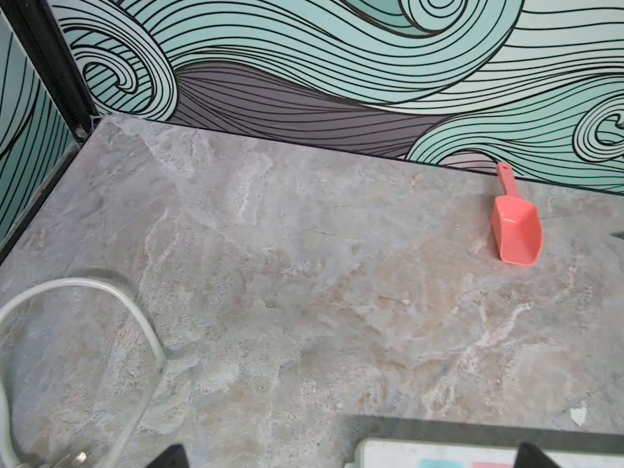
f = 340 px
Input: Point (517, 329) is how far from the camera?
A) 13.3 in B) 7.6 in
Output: A) 13.3 in
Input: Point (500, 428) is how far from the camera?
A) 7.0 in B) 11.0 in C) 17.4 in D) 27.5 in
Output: B) 11.0 in
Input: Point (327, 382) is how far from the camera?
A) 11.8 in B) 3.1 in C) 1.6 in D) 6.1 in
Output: A) 11.8 in
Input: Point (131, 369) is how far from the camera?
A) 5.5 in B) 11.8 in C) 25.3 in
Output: B) 11.8 in
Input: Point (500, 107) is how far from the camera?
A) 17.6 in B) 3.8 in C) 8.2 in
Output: A) 17.6 in
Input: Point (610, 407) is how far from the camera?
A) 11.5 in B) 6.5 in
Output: A) 11.5 in
